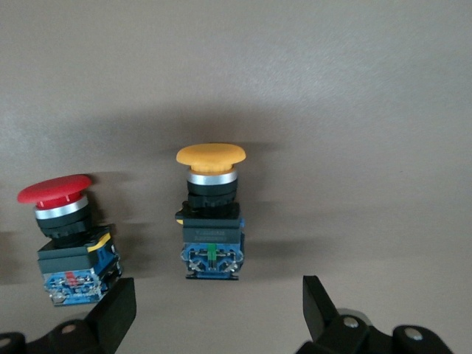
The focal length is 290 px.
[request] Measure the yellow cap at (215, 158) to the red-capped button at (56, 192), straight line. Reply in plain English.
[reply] Roughly 9.6 centimetres in a straight line.
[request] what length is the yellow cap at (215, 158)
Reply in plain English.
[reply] 3.9 centimetres.
